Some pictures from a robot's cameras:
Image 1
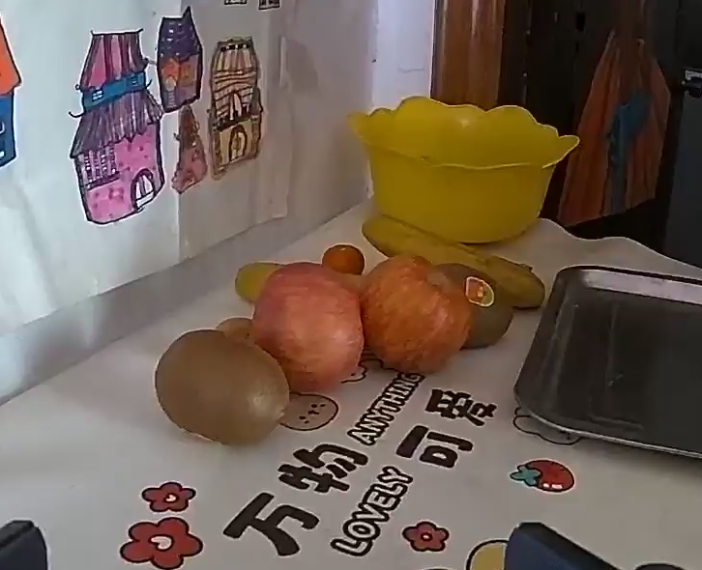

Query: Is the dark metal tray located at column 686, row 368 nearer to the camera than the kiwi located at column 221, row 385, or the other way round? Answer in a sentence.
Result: In the depth comparison of the kiwi located at column 221, row 385 and the dark metal tray located at column 686, row 368, the closer one is the kiwi.
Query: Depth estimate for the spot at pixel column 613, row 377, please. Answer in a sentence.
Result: The distance between the lens and the spot at pixel column 613, row 377 is 419 mm.
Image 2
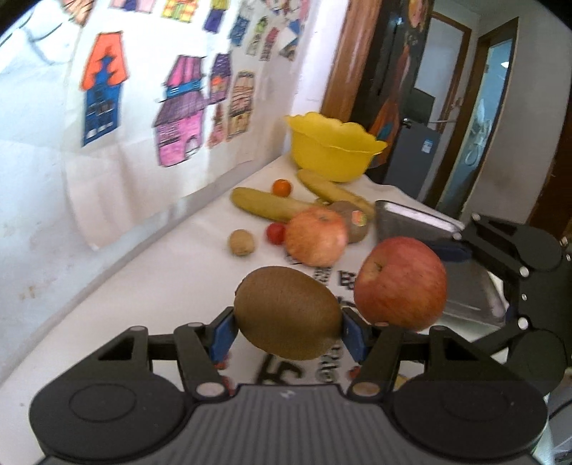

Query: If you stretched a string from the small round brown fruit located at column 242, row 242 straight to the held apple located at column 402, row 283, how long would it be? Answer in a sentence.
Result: A straight line from the small round brown fruit located at column 242, row 242 to the held apple located at column 402, row 283 would be 156 mm long.
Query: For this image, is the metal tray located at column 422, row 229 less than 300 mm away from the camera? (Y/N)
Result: N.
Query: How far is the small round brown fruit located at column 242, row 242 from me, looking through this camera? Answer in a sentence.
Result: The scene depth at the small round brown fruit located at column 242, row 242 is 253 mm.
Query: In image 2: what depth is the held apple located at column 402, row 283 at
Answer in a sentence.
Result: The picture puts the held apple located at column 402, row 283 at a depth of 149 mm.
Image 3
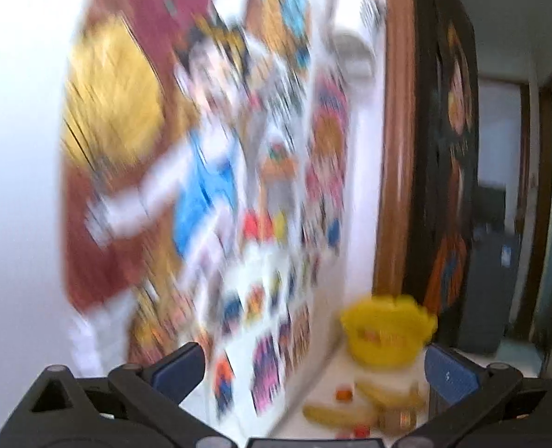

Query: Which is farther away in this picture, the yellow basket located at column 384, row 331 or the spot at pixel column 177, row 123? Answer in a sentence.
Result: Of the yellow basket located at column 384, row 331 and the spot at pixel column 177, row 123, the one with the larger depth is the yellow basket located at column 384, row 331.
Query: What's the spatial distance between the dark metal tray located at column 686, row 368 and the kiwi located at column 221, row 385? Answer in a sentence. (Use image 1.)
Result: The 3D distance between the dark metal tray located at column 686, row 368 and the kiwi located at column 221, row 385 comes to 309 mm.
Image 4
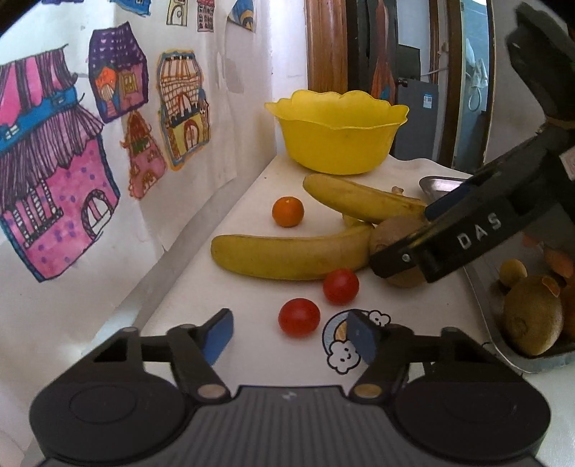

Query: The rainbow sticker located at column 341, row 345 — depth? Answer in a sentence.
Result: The scene depth at the rainbow sticker located at column 341, row 345 is 154 mm.
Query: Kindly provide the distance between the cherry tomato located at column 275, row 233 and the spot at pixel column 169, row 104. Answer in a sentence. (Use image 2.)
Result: From the cherry tomato located at column 275, row 233 to the spot at pixel column 169, row 104 it is 173 mm.
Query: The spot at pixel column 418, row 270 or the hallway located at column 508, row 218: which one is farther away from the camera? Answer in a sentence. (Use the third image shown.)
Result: Between the spot at pixel column 418, row 270 and the hallway located at column 508, row 218, the more distant from the lens is the hallway located at column 508, row 218.
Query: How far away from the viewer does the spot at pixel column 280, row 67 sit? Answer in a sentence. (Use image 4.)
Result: The spot at pixel column 280, row 67 is at a depth of 412 mm.
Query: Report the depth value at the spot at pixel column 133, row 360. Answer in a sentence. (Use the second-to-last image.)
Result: The range from the camera to the spot at pixel column 133, row 360 is 233 mm.
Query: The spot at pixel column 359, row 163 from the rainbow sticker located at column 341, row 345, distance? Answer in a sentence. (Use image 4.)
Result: The distance of the spot at pixel column 359, row 163 from the rainbow sticker located at column 341, row 345 is about 269 mm.
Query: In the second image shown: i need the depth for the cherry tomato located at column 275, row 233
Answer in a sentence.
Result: The depth of the cherry tomato located at column 275, row 233 is 290 mm.
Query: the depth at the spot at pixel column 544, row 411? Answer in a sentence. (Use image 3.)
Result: The depth of the spot at pixel column 544, row 411 is 50 mm.
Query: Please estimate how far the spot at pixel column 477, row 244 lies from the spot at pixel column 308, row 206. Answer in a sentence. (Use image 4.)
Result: The distance separating the spot at pixel column 477, row 244 and the spot at pixel column 308, row 206 is roughly 219 mm.
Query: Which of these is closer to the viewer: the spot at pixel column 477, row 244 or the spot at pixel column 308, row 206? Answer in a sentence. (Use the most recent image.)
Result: Comparing the spot at pixel column 477, row 244 with the spot at pixel column 308, row 206, the nearer to the camera is the spot at pixel column 477, row 244.
